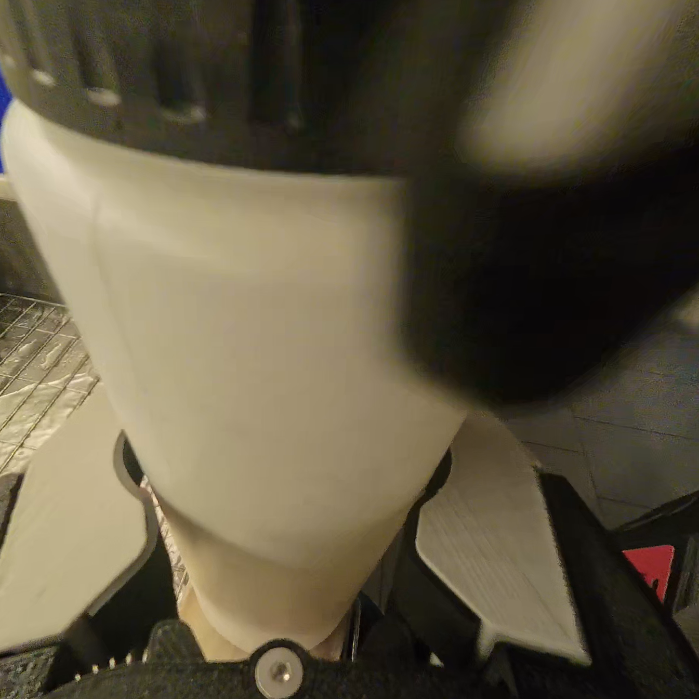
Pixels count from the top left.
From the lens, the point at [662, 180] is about 3.8 centimeters away.
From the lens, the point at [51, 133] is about 4.2 centimeters away.
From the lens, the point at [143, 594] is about 5.8 centimeters away.
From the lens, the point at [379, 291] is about 4.3 centimeters away.
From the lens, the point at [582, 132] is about 3.6 centimeters away.
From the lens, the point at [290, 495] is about 6.5 centimeters away.
